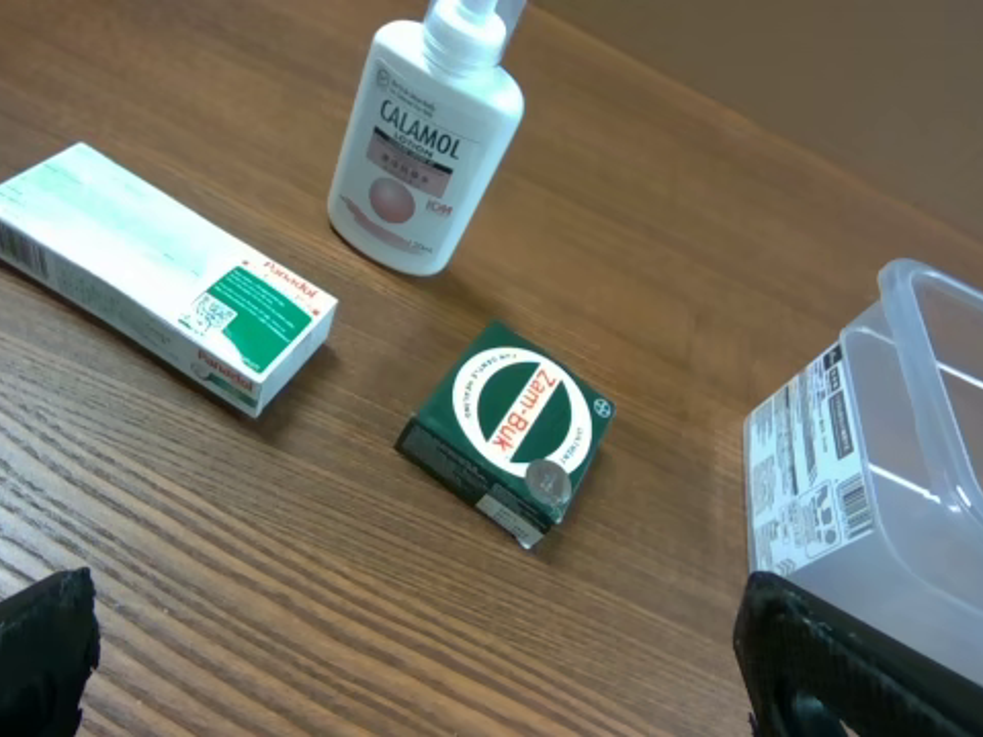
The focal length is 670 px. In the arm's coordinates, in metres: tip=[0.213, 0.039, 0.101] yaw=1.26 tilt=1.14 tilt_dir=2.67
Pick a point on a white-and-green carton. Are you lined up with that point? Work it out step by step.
White-and-green carton: at (76, 222)
Spot straight below the gripper: (283, 733)
Error right in the image ≈ -0.095 m
Error up in the image ≈ 0.150 m
Image right, in the arm's axes = (cos(yaw), sin(yaw)) = (cos(1.26), sin(1.26)) = (0.306, 0.952)
Image up, in the arm's axes = (-sin(yaw), cos(yaw)) = (-0.952, 0.306)
Move = error right × image right + error up × image up = -0.095 × (0.306, 0.952) + 0.150 × (-0.952, 0.306) = (-0.172, -0.045) m
Target = tip + move = (0.213, 0.039) + (-0.172, -0.045) = (0.041, -0.006) m
Distance to move = √((-0.172)² + (-0.045)²) = 0.178 m
Lined up (within 0.02 m)? 0.178 ≥ 0.02, so no
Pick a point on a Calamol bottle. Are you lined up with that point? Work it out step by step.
Calamol bottle: at (441, 101)
Spot straight below the gripper: (283, 733)
Error right in the image ≈ 0.019 m
Error up in the image ≈ 0.191 m
Image right, in the arm's axes = (cos(yaw), sin(yaw)) = (cos(1.26), sin(1.26)) = (0.306, 0.952)
Image up, in the arm's axes = (-sin(yaw), cos(yaw)) = (-0.952, 0.306)
Move = error right × image right + error up × image up = 0.019 × (0.306, 0.952) + 0.191 × (-0.952, 0.306) = (-0.176, 0.077) m
Target = tip + move = (0.213, 0.039) + (-0.176, 0.077) = (0.037, 0.116) m
Distance to move = √((-0.176)² + 0.077²) = 0.192 m
Lined up (within 0.02 m)? 0.192 ≥ 0.02, so no
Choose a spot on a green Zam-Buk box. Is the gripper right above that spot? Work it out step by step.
Green Zam-Buk box: at (504, 432)
Spot straight below the gripper: (283, 733)
Error right in the image ≈ 0.064 m
Error up in the image ≈ 0.096 m
Image right, in the arm's axes = (cos(yaw), sin(yaw)) = (cos(1.26), sin(1.26)) = (0.306, 0.952)
Image up, in the arm's axes = (-sin(yaw), cos(yaw)) = (-0.952, 0.306)
Move = error right × image right + error up × image up = 0.064 × (0.306, 0.952) + 0.096 × (-0.952, 0.306) = (-0.072, 0.090) m
Target = tip + move = (0.213, 0.039) + (-0.072, 0.090) = (0.141, 0.129) m
Distance to move = √((-0.072)² + 0.090²) = 0.115 m
Lined up (within 0.02 m)? 0.115 ≥ 0.02, so no
